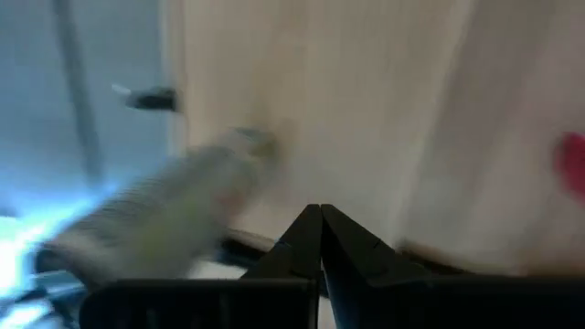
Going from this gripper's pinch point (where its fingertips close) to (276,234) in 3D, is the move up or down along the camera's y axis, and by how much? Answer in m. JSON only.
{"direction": "down", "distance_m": 0.042}

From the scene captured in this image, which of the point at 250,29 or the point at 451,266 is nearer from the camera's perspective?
the point at 250,29

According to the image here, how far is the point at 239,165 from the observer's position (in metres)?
0.20

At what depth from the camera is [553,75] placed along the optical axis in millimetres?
196

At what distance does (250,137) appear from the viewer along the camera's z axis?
22.3 centimetres

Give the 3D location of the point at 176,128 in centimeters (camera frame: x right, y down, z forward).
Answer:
(-10.4, -3.4, 26.0)

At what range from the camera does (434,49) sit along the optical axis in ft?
0.58

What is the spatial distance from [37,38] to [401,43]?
428 millimetres

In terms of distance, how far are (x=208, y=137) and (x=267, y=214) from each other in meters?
0.08

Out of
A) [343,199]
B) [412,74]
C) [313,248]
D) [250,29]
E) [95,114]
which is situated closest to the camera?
[313,248]

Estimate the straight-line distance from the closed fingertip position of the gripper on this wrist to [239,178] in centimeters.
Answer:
9.4

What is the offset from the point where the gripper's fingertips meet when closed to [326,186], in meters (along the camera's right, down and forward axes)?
(0.015, -0.004, 0.125)

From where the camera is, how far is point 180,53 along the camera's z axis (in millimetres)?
232

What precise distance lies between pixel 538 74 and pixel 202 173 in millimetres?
231

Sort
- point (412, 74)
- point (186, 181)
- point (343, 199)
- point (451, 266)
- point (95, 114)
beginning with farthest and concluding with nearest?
point (95, 114), point (451, 266), point (343, 199), point (412, 74), point (186, 181)

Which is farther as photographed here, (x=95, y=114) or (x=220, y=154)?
(x=95, y=114)

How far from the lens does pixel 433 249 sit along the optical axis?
0.27 meters

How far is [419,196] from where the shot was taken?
25.8 cm

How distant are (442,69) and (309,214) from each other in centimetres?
14.1

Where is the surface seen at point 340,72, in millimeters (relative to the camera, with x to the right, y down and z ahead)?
(31, -63, 198)

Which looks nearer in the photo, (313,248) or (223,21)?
(313,248)

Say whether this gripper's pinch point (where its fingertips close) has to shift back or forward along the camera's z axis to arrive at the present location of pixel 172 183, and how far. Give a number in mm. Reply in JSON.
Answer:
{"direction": "forward", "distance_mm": 46}

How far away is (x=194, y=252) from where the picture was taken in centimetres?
14.5

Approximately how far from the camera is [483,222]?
24.9 cm

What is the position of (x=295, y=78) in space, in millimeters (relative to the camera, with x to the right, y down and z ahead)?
(1, -63, 210)

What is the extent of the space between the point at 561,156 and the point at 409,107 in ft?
0.41

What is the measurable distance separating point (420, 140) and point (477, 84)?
0.07 meters
